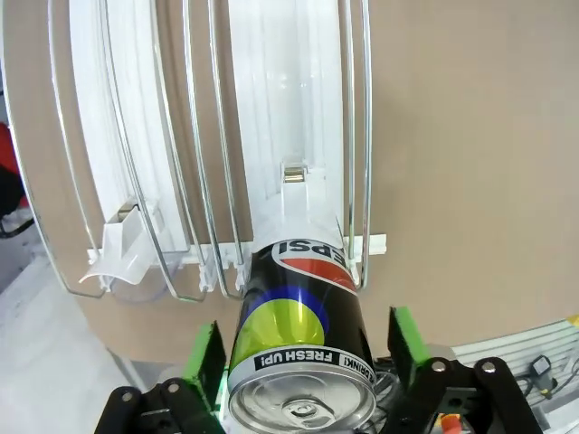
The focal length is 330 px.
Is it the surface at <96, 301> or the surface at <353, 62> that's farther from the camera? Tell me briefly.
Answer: Farther: the surface at <96, 301>
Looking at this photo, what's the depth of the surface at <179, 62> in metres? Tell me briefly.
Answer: Roughly 0.182 metres from the viewpoint.
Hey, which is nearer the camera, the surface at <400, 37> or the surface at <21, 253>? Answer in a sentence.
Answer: The surface at <400, 37> sits closer.
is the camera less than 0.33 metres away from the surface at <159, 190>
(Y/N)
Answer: Y
